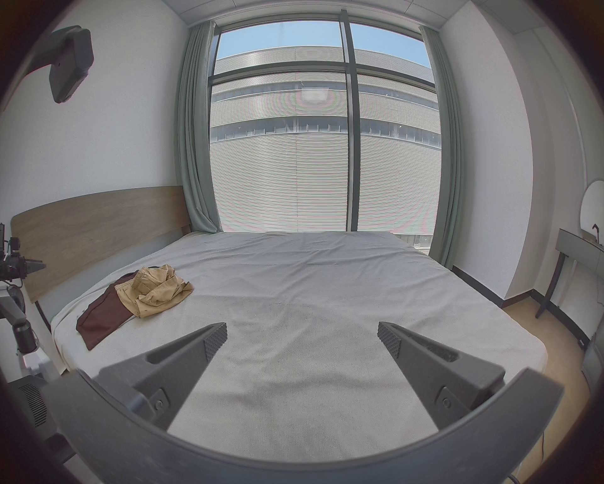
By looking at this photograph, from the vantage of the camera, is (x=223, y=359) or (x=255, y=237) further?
(x=255, y=237)

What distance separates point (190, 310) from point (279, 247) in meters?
0.674

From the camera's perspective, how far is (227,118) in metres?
1.250

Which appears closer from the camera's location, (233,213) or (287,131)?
(287,131)

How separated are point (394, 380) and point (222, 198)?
1.704 m

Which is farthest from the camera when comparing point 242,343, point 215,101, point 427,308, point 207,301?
point 215,101

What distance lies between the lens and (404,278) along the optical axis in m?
0.647

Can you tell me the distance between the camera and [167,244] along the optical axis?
116.2 centimetres

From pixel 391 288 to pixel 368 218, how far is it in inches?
39.00

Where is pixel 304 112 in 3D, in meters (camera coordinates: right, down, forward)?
(0.029, -1.194, 1.265)

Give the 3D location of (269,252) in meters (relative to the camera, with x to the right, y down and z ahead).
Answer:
(-0.194, 0.060, 0.986)

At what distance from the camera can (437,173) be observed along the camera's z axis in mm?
1258

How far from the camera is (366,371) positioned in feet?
0.931

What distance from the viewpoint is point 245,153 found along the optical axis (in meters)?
1.354

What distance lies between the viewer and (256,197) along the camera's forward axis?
4.846 ft

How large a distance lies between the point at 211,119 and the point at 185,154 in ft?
1.443

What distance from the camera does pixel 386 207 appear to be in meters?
1.408

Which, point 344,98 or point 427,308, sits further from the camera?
point 344,98

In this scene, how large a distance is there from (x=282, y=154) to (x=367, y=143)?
77.4 centimetres

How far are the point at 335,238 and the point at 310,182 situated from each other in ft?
1.944

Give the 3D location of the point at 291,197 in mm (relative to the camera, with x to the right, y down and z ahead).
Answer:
(-95, -419, 1495)

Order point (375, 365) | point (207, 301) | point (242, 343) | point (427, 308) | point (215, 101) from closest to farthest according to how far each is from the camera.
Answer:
point (375, 365)
point (242, 343)
point (427, 308)
point (207, 301)
point (215, 101)

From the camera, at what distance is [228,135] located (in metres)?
1.295
